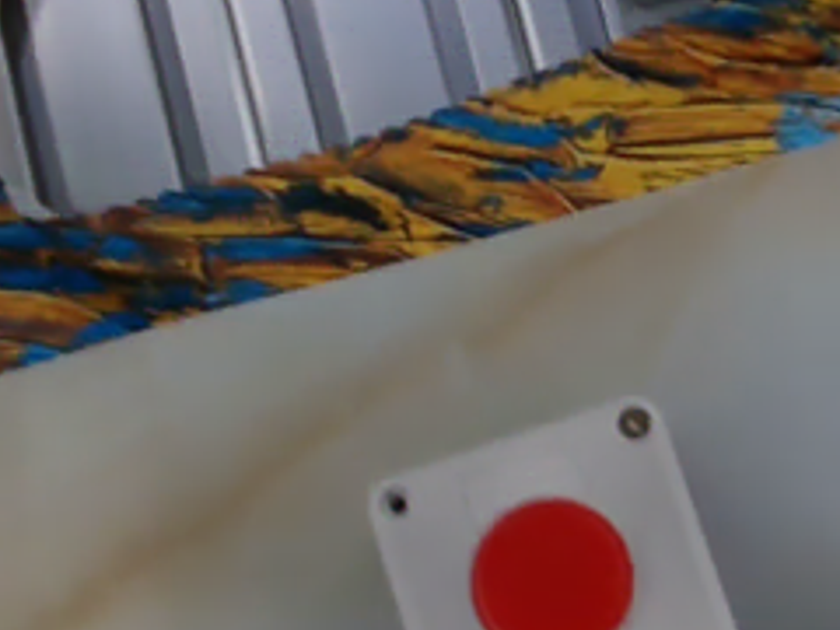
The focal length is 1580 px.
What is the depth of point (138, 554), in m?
0.434
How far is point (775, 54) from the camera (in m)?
0.454
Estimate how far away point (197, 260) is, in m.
0.439
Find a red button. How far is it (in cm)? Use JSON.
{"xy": [551, 575], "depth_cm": 33.5}
